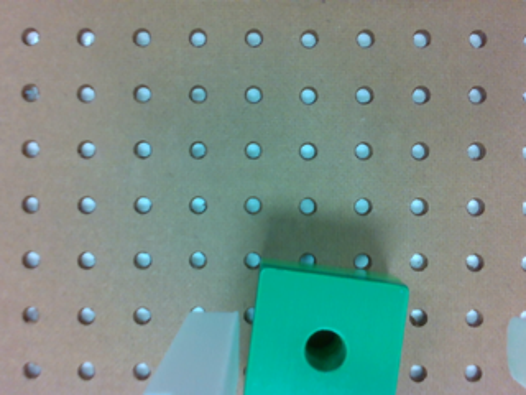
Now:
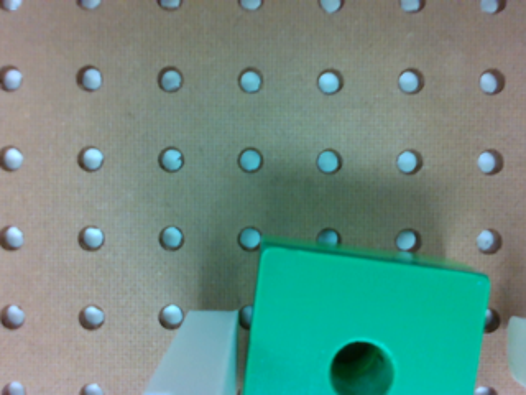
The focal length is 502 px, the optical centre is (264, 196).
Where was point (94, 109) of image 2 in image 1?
[145, 171]
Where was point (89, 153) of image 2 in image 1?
[141, 201]
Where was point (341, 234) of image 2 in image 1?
[316, 257]
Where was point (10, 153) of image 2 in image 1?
[86, 201]
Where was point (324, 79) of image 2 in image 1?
[304, 149]
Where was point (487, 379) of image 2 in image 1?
[419, 360]
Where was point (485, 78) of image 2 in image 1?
[415, 148]
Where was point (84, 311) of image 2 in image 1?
[137, 312]
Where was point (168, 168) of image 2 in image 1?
[196, 211]
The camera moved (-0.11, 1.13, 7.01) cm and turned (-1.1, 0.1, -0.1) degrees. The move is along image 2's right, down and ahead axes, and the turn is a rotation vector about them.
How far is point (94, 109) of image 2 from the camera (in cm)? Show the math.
Match in image 1: (145, 171)
Lens distortion: small
Corrected for the turn = (145, 171) rotated by (1.1, -0.1, 0.1) degrees = (144, 161)
Parallax in y = 161 − 109 = 52 px
Pixels from centre = 161 − 196 = -35 px
Depth = (focal length × move down − pixels from centre × move ahead) ÷ parallax = (502 × 1.13 − (-35) × 7.01) ÷ 52 = (567.26 − (-245.35)) ÷ 52 = 812.61 ÷ 52 = 15.6 cm
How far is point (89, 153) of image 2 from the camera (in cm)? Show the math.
Match in image 1: (141, 201)
Lens distortion: small
Corrected for the turn = (141, 201) rotated by (1.1, -0.1, 0.1) degrees = (140, 191)
Parallax in x = 140 − 89 = 51 px
Pixels from centre = 140 − 264 = -124 px
Depth = (focal length × move right − pixels from centre × move ahead) ÷ parallax = (502 × (-0.11) − (-124) × 7.01) ÷ 51 = (-55.22 − (-869.24)) ÷ 51 = 814.02 ÷ 51 = 16.0 cm
